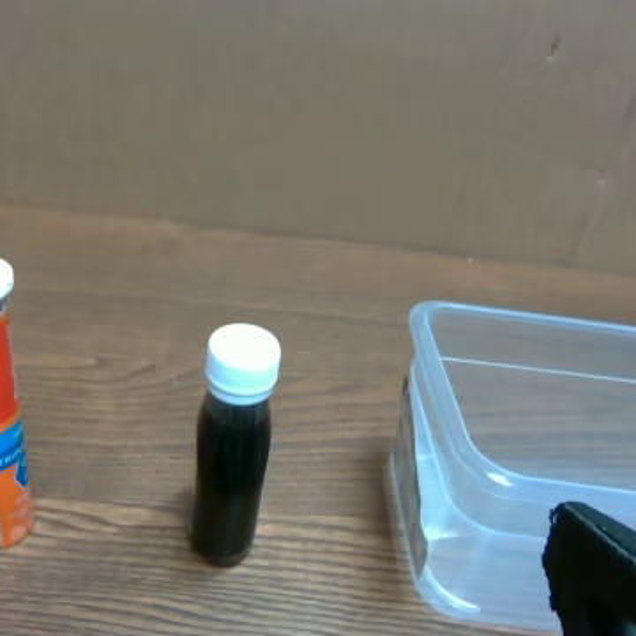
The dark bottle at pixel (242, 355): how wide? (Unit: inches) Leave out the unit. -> 1.1
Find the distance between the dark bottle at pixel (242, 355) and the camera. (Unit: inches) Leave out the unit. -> 8.8
